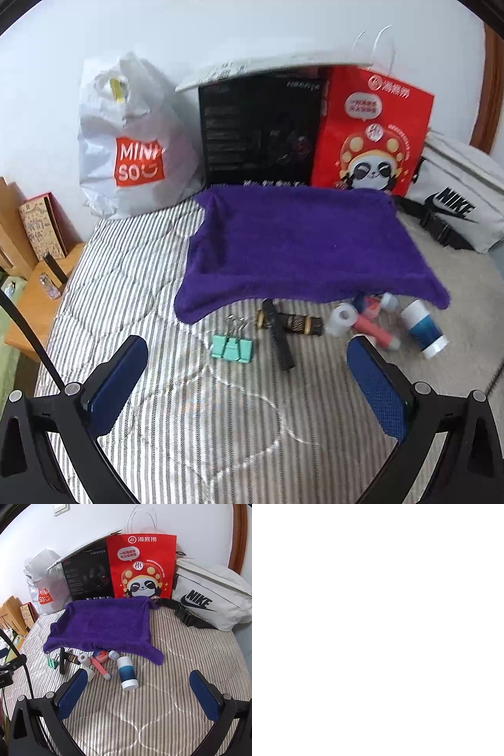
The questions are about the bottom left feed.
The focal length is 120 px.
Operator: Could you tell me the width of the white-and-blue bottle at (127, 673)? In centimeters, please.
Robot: Approx. 3.5 cm.
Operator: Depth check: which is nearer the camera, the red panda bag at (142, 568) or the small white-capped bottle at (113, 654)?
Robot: The small white-capped bottle.
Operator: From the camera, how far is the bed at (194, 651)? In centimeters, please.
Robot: Approx. 31.2 cm.
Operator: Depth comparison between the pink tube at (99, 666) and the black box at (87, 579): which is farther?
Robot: The black box.
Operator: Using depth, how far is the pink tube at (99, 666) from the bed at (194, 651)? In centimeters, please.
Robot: Approx. 26.2 cm.
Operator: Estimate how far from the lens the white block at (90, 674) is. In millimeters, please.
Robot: Approx. 260 mm.
